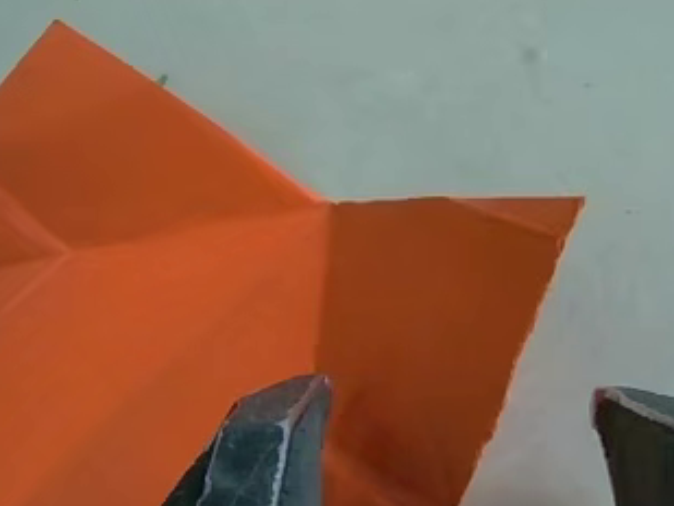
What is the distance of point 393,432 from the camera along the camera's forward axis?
0.378 feet

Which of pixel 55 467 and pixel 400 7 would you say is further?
pixel 400 7

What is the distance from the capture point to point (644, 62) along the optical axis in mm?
160

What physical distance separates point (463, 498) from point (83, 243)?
0.095m

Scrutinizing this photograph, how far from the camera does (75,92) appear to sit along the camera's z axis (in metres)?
0.182

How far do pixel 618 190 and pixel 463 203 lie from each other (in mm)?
27

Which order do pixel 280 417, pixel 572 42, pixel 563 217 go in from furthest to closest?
1. pixel 572 42
2. pixel 563 217
3. pixel 280 417

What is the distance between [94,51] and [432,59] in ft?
0.233

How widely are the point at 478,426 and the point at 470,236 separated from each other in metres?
0.032

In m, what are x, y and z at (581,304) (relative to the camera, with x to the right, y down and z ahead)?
(0.037, 0.008, 0.128)

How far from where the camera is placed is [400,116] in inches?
6.63

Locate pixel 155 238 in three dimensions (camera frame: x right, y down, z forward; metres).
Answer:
(-0.034, -0.002, 0.167)

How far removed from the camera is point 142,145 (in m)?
0.172

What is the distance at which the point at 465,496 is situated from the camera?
4.26 inches

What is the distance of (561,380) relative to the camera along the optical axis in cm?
11.9

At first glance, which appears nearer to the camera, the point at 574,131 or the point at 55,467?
the point at 55,467

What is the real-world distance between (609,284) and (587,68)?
53 millimetres

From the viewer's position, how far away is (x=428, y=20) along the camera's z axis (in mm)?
185

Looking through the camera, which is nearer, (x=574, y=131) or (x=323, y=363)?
(x=323, y=363)

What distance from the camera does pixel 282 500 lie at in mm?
71

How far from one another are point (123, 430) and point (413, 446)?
0.047 meters

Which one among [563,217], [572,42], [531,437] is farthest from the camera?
[572,42]

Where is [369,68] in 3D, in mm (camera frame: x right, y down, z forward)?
(7, -38, 180)
